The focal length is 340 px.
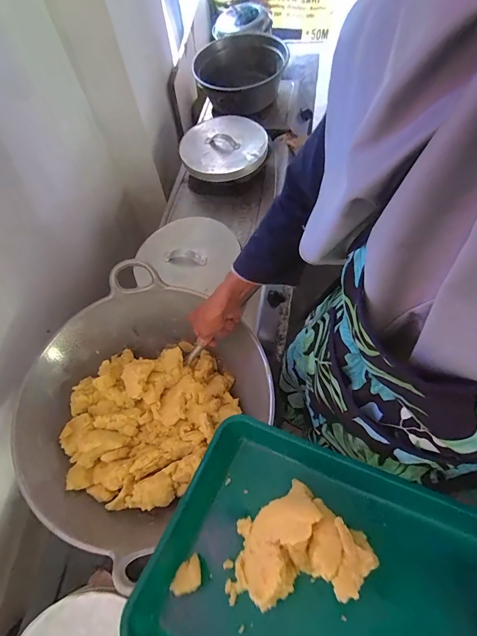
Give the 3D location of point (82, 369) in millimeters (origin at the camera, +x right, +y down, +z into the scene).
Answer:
(-313, 104, 674)

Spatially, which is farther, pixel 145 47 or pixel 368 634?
pixel 145 47

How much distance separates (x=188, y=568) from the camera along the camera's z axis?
0.405m

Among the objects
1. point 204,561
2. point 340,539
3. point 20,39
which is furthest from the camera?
point 20,39

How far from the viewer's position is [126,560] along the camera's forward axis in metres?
0.481

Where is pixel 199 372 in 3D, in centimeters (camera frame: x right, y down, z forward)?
(-7.6, 10.5, 64.2)

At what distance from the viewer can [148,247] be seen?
2.607 ft

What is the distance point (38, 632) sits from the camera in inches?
19.32

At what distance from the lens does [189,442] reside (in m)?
0.594

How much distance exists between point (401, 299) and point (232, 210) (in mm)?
777

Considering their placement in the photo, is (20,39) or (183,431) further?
(20,39)

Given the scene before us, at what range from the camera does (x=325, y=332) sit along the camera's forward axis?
448 mm

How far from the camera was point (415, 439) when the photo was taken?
0.377 metres

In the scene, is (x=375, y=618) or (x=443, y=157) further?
(x=375, y=618)

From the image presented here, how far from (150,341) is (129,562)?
39.2 centimetres

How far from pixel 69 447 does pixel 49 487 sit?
0.076m

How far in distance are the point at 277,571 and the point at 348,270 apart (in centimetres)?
31.2

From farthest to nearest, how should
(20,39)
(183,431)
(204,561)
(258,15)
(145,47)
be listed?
(258,15) > (145,47) > (20,39) > (183,431) > (204,561)

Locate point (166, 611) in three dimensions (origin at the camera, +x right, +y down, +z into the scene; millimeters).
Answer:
(-80, 324, 371)

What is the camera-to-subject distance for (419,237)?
19.0 cm

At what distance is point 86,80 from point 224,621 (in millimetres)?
1312

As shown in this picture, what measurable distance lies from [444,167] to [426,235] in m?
0.038

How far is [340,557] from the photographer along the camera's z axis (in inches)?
13.70
